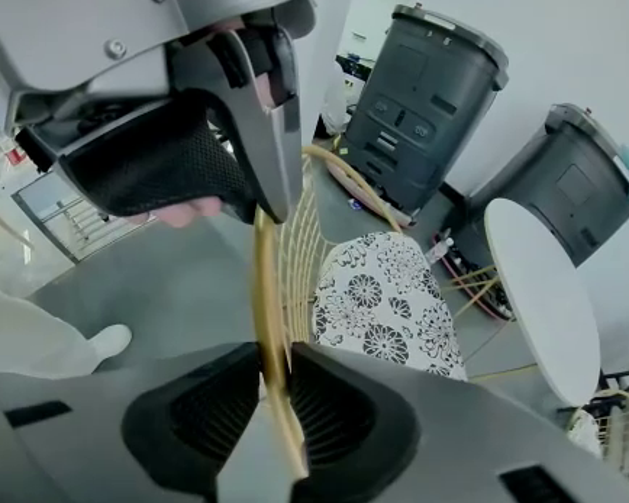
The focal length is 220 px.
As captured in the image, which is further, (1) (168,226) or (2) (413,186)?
(2) (413,186)

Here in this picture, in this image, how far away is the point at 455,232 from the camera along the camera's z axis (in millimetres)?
1151

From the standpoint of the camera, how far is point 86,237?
72.4 centimetres

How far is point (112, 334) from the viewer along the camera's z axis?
1.757ft

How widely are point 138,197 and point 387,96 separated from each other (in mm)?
1172

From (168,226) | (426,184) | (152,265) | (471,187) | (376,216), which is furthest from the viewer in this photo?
(471,187)

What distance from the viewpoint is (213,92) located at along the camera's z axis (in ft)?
0.283

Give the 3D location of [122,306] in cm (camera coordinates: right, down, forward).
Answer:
(-71.7, 22.7, 63.5)

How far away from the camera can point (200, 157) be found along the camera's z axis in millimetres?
108

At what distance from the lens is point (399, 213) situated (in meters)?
1.231

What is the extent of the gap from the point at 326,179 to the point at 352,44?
3856 mm

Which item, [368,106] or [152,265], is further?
[368,106]

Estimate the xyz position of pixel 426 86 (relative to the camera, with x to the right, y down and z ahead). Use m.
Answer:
(0.512, -0.690, 0.774)

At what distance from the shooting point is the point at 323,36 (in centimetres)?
77.6

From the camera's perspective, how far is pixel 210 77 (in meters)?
0.082

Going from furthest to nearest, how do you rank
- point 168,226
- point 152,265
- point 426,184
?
1. point 426,184
2. point 168,226
3. point 152,265

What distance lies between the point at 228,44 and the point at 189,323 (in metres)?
0.843

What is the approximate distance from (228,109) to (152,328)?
851 mm

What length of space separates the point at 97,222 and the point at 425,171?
1.669 m

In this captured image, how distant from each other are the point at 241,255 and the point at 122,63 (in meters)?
0.910

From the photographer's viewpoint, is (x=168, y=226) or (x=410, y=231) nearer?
(x=168, y=226)

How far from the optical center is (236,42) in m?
0.072

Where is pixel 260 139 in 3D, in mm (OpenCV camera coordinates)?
(-27, -58, 104)
